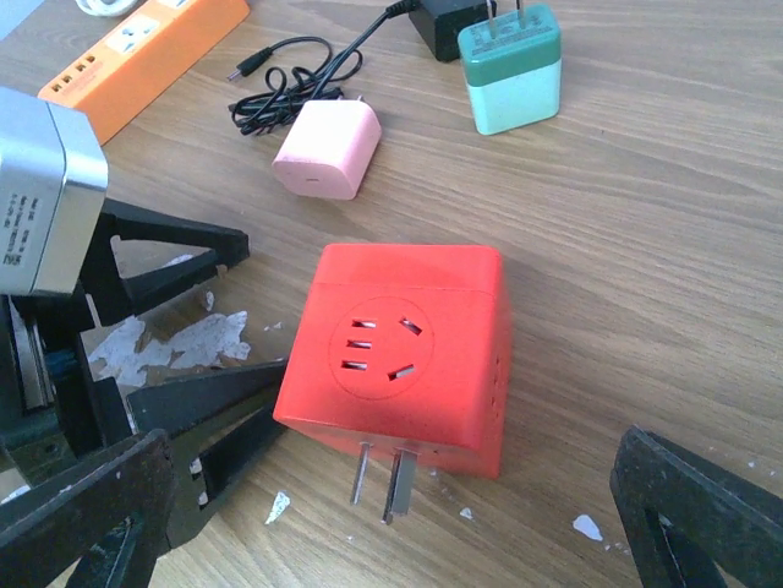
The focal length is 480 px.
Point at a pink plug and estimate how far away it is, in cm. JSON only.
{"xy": [324, 156], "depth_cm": 22.5}
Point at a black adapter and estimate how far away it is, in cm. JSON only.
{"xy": [438, 21], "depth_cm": 24.7}
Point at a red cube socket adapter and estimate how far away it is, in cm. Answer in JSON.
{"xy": [400, 360], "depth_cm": 13.1}
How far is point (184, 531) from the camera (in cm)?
16.0
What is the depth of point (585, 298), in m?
0.186
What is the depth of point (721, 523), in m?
0.066
